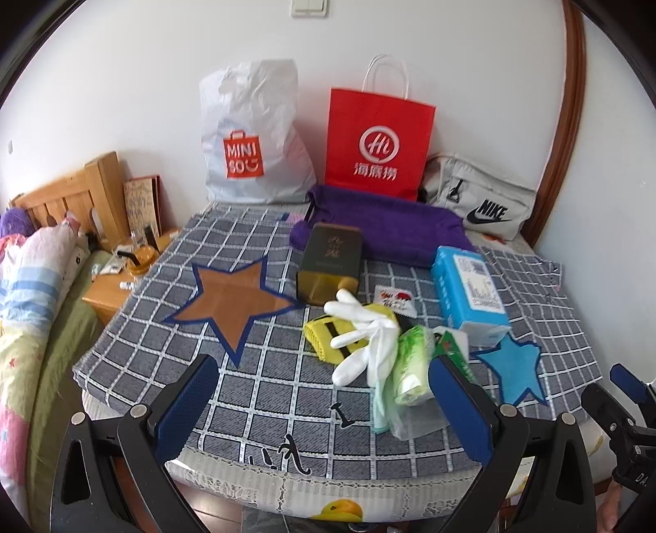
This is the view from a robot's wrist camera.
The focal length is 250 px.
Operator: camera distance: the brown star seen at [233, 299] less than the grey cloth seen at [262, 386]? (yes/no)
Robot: No.
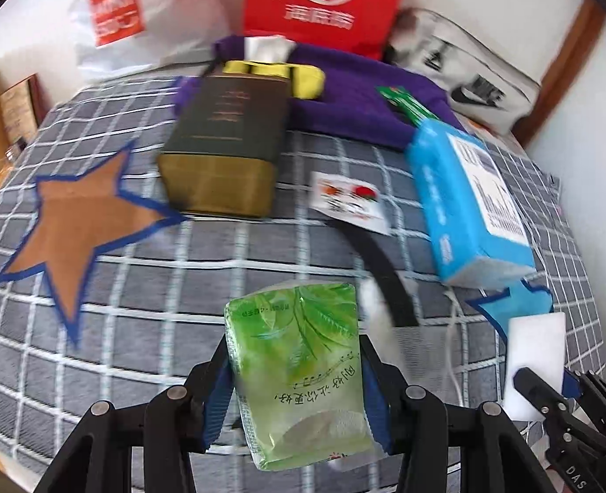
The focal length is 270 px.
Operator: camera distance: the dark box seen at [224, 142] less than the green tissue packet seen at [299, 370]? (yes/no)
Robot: No.
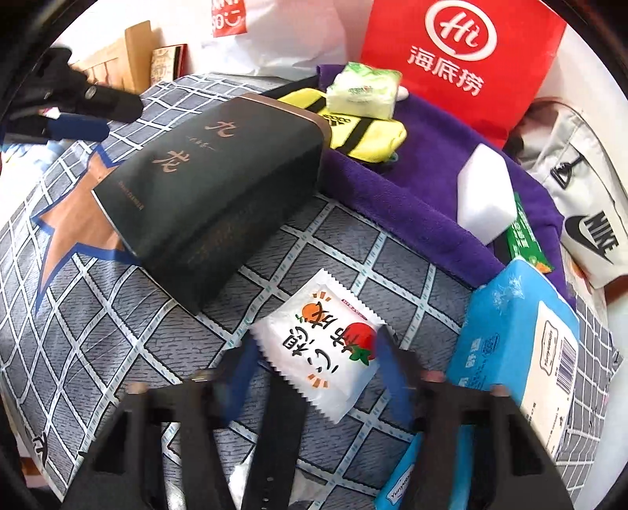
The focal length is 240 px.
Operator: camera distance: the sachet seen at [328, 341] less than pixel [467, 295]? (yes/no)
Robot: Yes.
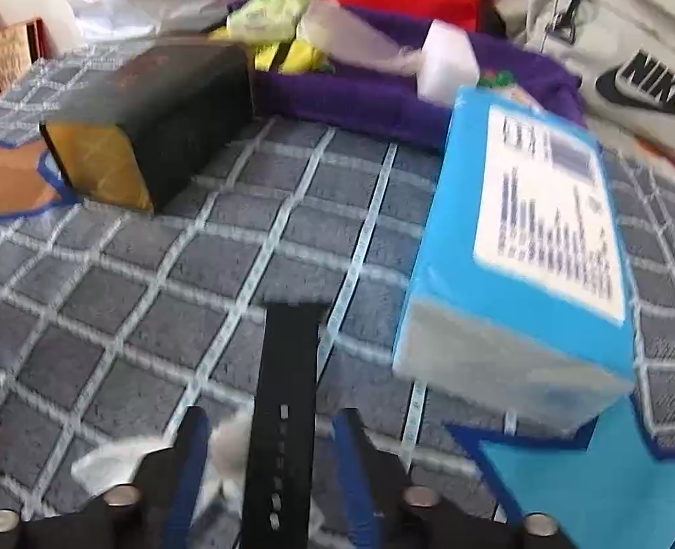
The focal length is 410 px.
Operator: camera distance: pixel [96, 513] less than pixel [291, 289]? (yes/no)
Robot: Yes.
